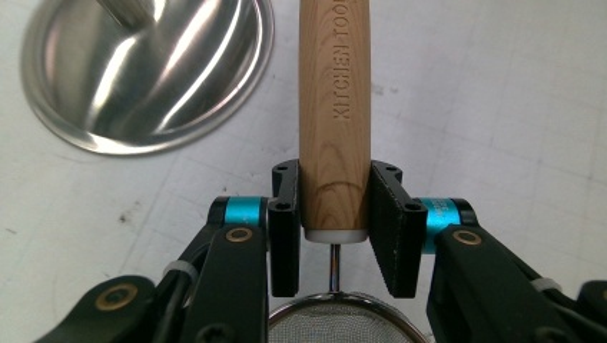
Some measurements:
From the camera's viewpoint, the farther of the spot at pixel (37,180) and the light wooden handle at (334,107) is the spot at pixel (37,180).
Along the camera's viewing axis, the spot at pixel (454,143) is 15.9cm out.
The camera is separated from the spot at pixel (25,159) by 16.6cm.
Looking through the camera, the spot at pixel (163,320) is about 5.5cm away.
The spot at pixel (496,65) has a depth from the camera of 17.1cm.
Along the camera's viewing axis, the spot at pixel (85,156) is 16.5cm out.
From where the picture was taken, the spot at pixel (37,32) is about 18.2cm away.
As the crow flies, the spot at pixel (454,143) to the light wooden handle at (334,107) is 10.3cm.
